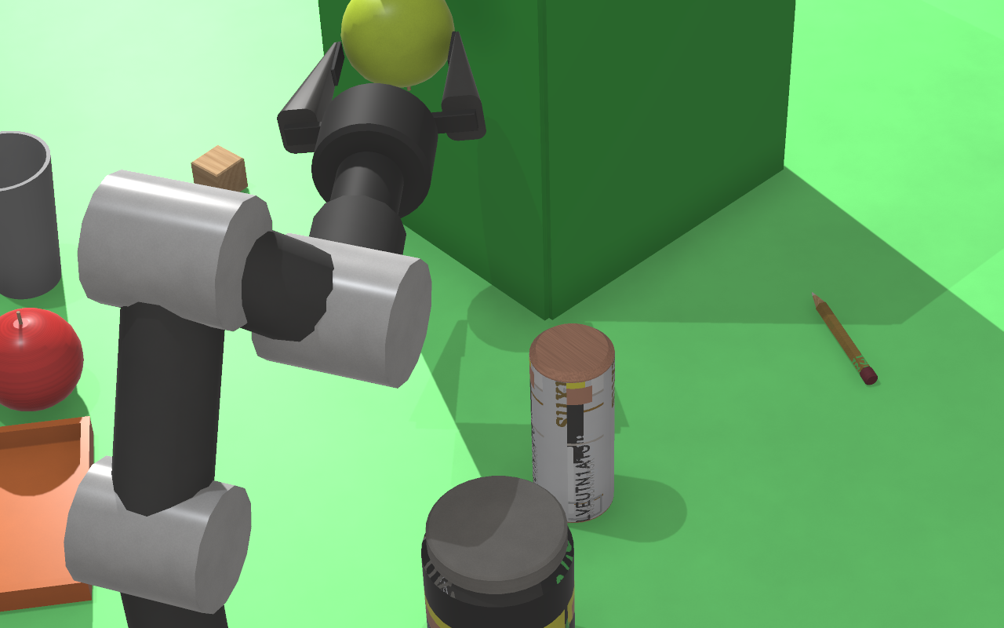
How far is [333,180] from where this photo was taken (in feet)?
4.043

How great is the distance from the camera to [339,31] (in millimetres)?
1522

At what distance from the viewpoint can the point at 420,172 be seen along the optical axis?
48.19 inches

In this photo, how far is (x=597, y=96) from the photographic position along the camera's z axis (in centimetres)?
140.7

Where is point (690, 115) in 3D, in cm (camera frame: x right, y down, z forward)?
(13.6, -14.4, 149.7)

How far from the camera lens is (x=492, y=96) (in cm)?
141.1

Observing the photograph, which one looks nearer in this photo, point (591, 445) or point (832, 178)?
point (591, 445)

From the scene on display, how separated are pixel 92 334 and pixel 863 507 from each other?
0.566 meters

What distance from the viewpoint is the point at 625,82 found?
142.2 cm

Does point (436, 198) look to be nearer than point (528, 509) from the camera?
No

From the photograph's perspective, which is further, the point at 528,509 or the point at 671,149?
the point at 671,149

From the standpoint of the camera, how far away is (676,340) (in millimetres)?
1480

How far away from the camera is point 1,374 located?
1.403 meters

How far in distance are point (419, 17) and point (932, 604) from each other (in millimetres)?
489

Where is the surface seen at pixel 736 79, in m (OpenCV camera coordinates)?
(0.172, -0.172, 1.517)

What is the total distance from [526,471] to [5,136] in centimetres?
46.2

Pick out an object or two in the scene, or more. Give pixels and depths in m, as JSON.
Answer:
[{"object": "pencil", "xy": [845, 341], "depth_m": 1.459}, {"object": "jar", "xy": [498, 557], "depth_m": 1.150}]

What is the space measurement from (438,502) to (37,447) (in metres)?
0.364
